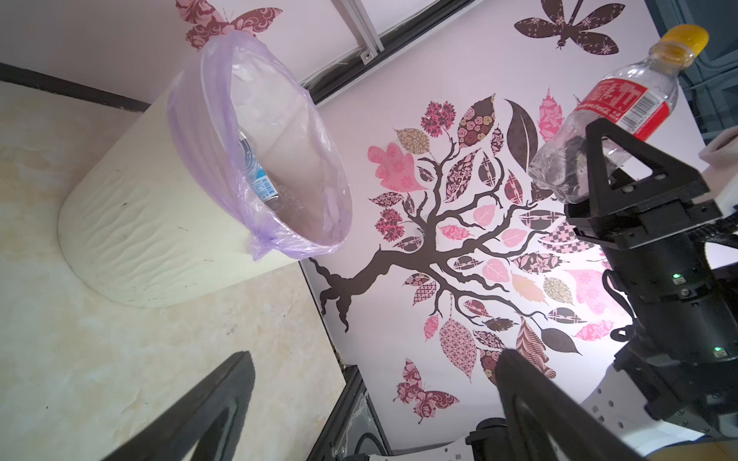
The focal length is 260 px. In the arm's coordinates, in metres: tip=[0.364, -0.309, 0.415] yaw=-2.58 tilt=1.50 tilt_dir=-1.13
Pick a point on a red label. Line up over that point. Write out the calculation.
Red label: pixel (621, 100)
Where the gripper would land: below the picture
Gap right in the picture ≈ 0.069 m
Gap up in the picture ≈ 0.190 m
Picture right, in the arm's axes = (cos(yaw), sin(yaw)) = (cos(-2.58), sin(-2.58)) = (-0.846, -0.533)
Picture up, in the arm's axes = (-sin(yaw), cos(yaw)) = (0.533, -0.846)
Move = gap right * picture right + gap up * picture up = 0.069 * (-0.846, -0.533) + 0.190 * (0.533, -0.846) = (0.043, -0.198) m
Target = tip + move = (0.364, -0.309) + (0.043, -0.198) = (0.407, -0.507) m
Distance to move = sqrt(0.043^2 + (-0.198)^2) = 0.203 m
Lined up already (within 0.02 m)? 0.203 >= 0.02, so no
